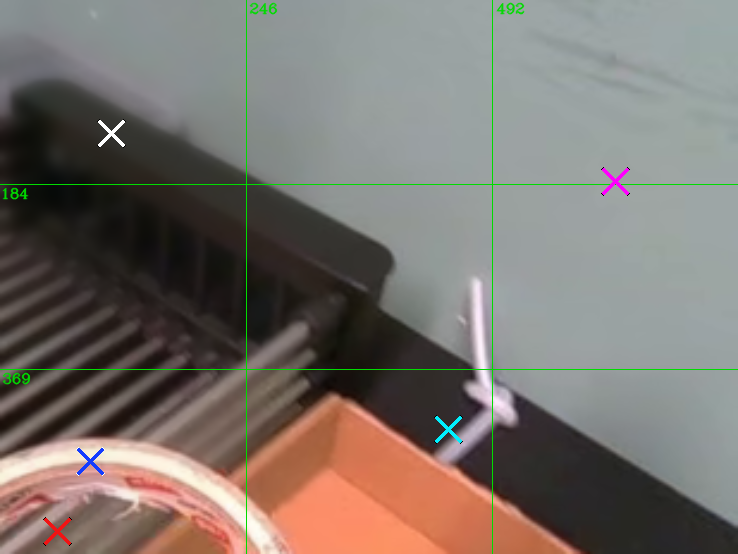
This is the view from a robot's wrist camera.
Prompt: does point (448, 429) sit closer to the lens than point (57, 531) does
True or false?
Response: False

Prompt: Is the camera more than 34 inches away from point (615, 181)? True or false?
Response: False

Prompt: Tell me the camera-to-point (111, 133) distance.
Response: Approximately 15.4 inches

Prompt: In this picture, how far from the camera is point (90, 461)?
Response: Approximately 7.0 inches

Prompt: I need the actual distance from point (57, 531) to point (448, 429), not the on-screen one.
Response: Approximately 8.1 inches

